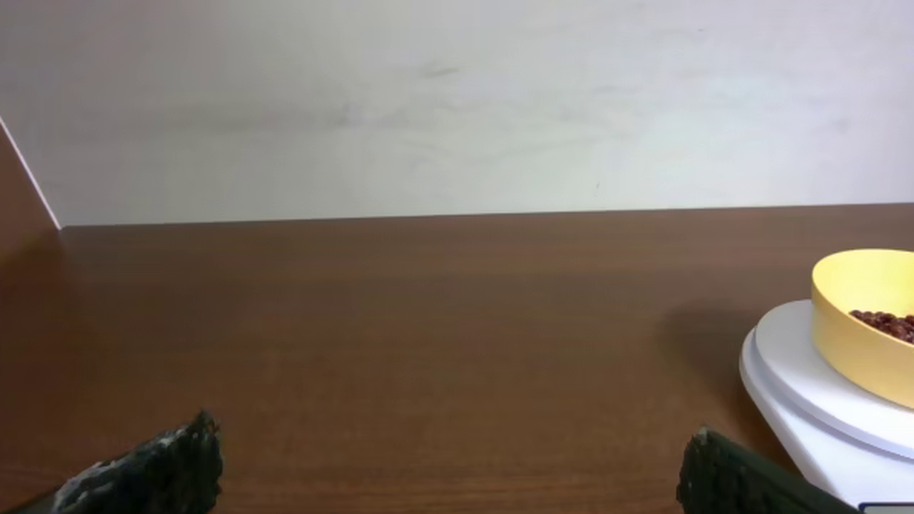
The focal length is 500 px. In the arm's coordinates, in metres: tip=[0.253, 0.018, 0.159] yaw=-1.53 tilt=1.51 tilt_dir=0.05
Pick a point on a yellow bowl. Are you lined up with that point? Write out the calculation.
Yellow bowl: at (890, 281)
Spot straight below the gripper: below the picture
Gap right in the picture: about 0.281 m
Gap up in the picture: about 0.219 m
Picture right, in the arm's axes = (cos(yaw), sin(yaw)) = (cos(-1.53), sin(-1.53)) = (0.041, -0.999)
Picture up, in the arm's axes = (-sin(yaw), cos(yaw)) = (0.999, 0.041)
Move = gap right * picture right + gap up * picture up = 0.281 * (0.041, -0.999) + 0.219 * (0.999, 0.041) = (0.230, -0.272) m
Goal = tip + move = (0.253, 0.018) + (0.230, -0.272) = (0.483, -0.254) m
Length of the move = sqrt(0.230^2 + (-0.272)^2) = 0.356 m
Lined up (within 0.02 m)? 0.356 >= 0.02, so no
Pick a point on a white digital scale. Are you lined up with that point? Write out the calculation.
White digital scale: at (865, 445)
Spot straight below the gripper: below the picture
Gap right in the picture: about 0.213 m
Gap up in the picture: about 0.122 m
Picture right, in the arm's axes = (cos(yaw), sin(yaw)) = (cos(-1.53), sin(-1.53)) = (0.041, -0.999)
Picture up, in the arm's axes = (-sin(yaw), cos(yaw)) = (0.999, 0.041)
Move = gap right * picture right + gap up * picture up = 0.213 * (0.041, -0.999) + 0.122 * (0.999, 0.041) = (0.131, -0.208) m
Goal = tip + move = (0.253, 0.018) + (0.131, -0.208) = (0.384, -0.190) m
Length of the move = sqrt(0.131^2 + (-0.208)^2) = 0.246 m
Lined up (within 0.02 m)? 0.246 >= 0.02, so no
